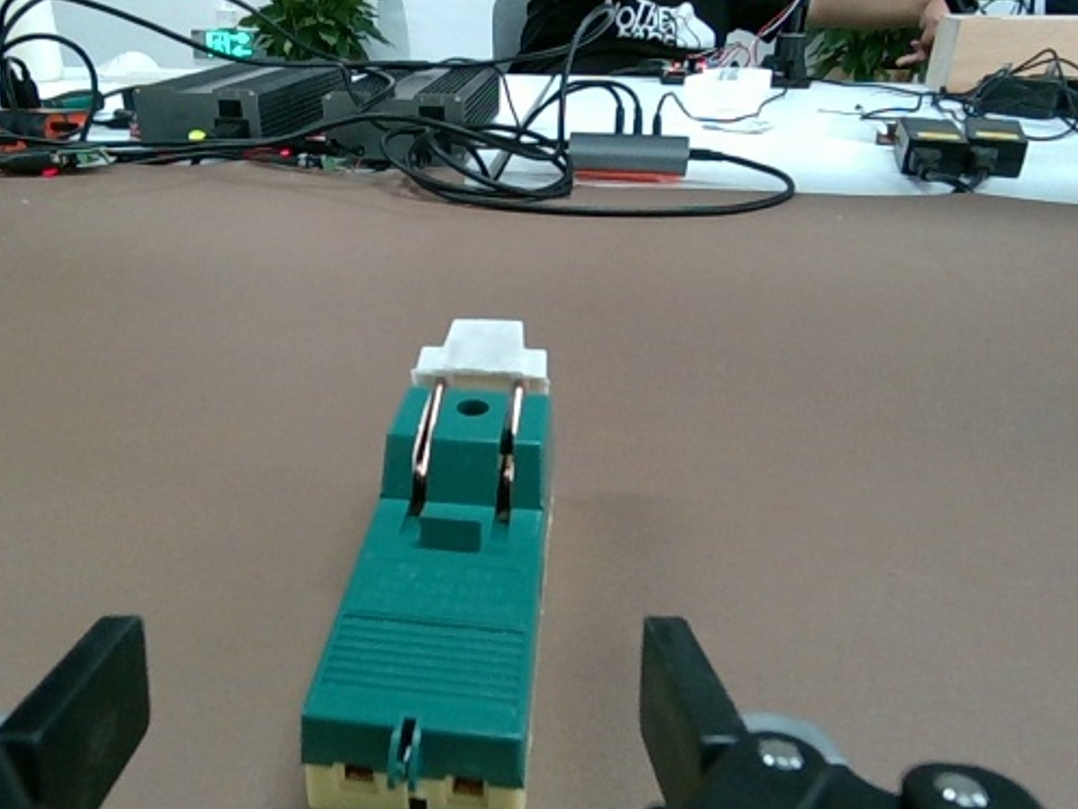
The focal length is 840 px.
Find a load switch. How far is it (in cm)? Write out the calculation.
Position in the image: (434, 621)
Opposite edges: (354, 567), (544, 582)
Size in the image = sqrt((544 - 354)^2 + (582 - 567)^2) = 191 px
Real size: about 4.4 cm
Distance from the camera = focal length * real size / size in the image = 840 * 4.4 / 191 = 19.4 cm
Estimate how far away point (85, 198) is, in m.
0.610
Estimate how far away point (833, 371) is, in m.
0.354
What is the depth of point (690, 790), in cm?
11.7
